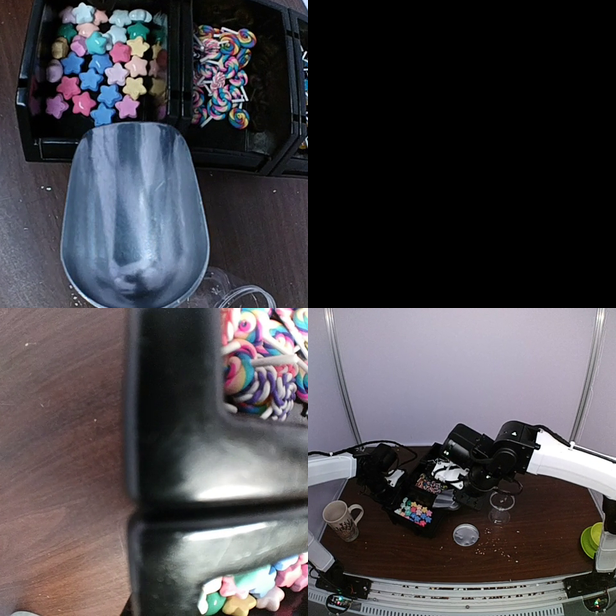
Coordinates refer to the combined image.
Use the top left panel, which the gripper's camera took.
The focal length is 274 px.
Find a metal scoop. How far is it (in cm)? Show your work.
Position in the image: (135, 216)
Opposite edges: (61, 249), (208, 249)
Span in pixels = 208 - 61 = 147 px
True span ~ 5.6 cm
Depth = focal length * true span / span in pixels = 274 * 5.6 / 147 = 10.4 cm
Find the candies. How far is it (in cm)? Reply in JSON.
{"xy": [90, 77], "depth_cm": 24.3}
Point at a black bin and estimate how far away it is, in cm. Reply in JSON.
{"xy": [44, 144], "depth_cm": 22.0}
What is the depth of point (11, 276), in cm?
27.8
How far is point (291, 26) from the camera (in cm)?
21.6
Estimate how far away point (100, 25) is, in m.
0.242
